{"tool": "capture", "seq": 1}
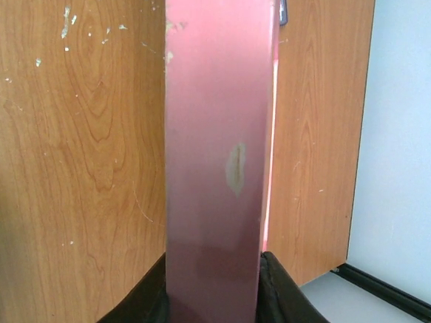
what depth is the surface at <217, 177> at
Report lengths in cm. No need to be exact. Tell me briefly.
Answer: It's roughly 7 centimetres from the lens.
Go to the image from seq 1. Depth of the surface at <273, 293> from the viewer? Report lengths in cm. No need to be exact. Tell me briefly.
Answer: Estimated at 6 centimetres.
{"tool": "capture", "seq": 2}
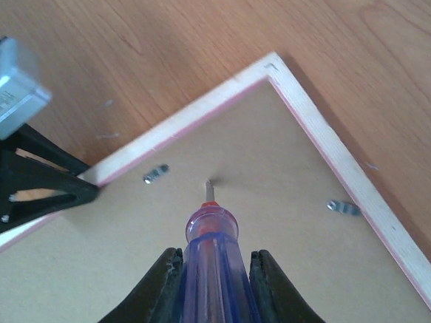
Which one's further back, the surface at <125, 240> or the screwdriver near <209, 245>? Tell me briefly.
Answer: The farther one is the surface at <125, 240>.
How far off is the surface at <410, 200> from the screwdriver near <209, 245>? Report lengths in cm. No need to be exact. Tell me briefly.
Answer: 19 centimetres or so.
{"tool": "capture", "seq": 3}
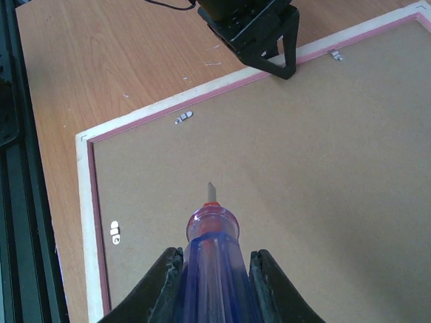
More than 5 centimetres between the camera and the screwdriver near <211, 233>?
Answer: Yes.
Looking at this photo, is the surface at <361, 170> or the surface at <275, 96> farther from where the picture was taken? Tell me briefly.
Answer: The more distant is the surface at <275, 96>.
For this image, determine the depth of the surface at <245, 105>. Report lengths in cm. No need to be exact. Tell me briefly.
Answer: Approximately 34 centimetres.
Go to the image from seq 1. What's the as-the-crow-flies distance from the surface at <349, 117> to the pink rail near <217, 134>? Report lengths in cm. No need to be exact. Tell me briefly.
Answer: My estimate is 64 centimetres.
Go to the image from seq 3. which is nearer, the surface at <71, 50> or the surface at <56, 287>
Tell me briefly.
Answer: Closer: the surface at <56, 287>
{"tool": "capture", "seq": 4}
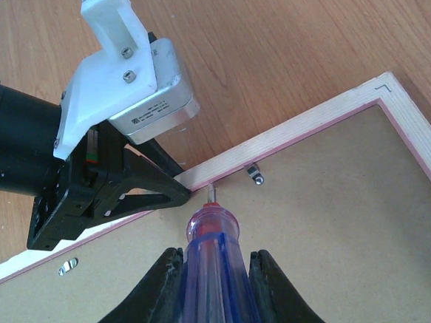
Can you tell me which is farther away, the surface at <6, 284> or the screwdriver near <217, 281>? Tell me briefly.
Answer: The surface at <6, 284>, I'd say.
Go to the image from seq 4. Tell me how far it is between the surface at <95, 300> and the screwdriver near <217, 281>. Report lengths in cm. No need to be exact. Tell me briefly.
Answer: Approximately 22 centimetres.
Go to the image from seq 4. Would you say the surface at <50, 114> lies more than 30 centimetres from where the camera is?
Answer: No.
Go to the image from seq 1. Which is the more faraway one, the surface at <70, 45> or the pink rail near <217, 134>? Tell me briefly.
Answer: I'd go with the surface at <70, 45>.
